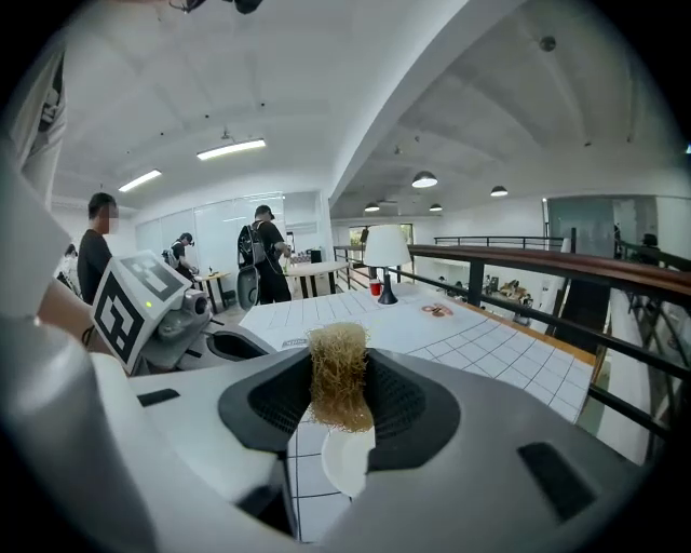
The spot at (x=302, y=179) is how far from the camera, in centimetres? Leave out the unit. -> 337.6
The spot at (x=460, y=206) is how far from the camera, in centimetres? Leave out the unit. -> 526.3
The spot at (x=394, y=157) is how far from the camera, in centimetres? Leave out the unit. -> 366.2
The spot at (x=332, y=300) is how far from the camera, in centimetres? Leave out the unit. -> 88.1
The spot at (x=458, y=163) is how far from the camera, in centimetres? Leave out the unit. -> 378.1
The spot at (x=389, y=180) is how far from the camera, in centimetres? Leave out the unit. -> 499.5
